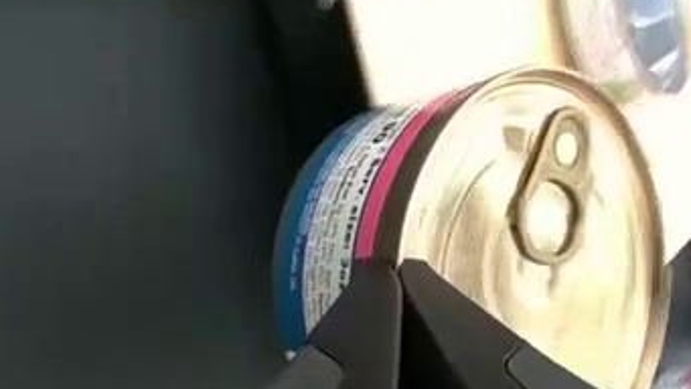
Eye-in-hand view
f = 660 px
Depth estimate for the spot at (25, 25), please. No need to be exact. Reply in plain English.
The distance between the lens and the spot at (25, 25) is 17 centimeters.
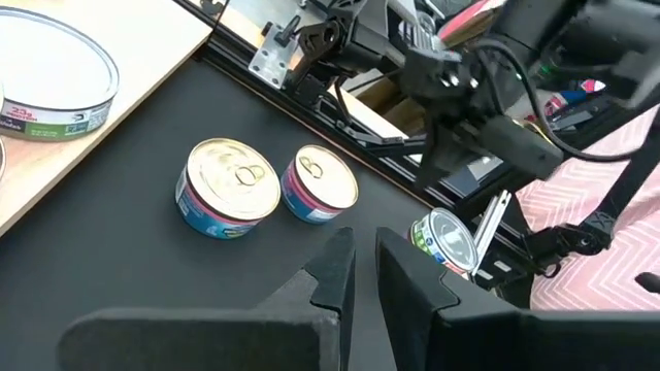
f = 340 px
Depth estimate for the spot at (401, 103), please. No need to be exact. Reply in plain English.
The distance between the lens and the spot at (401, 103) is 134 centimeters.
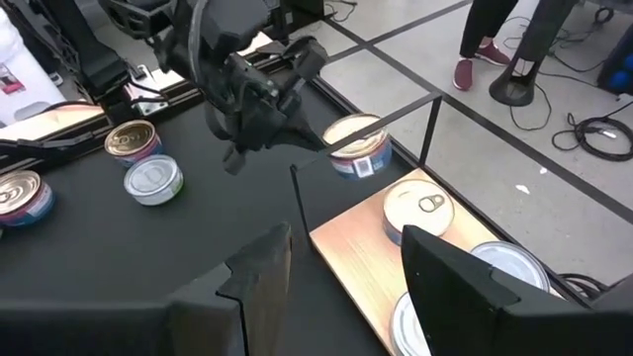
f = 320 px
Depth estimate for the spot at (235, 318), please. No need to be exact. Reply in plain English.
The distance between the lens and the spot at (235, 318) is 5 centimeters.
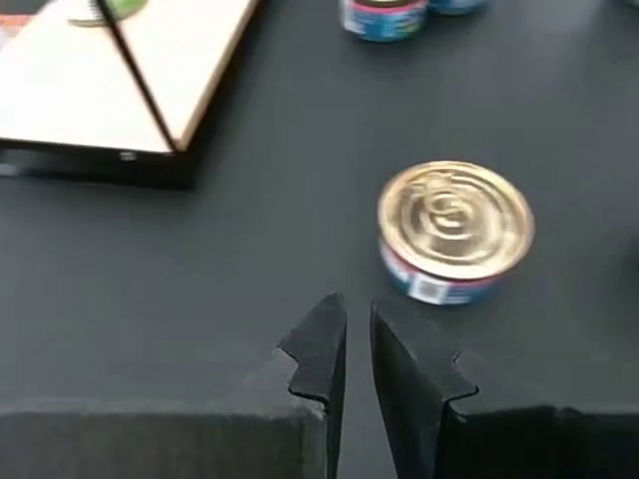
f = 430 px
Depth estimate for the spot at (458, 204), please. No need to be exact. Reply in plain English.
The distance between the lens and the spot at (458, 204) is 26 centimeters.
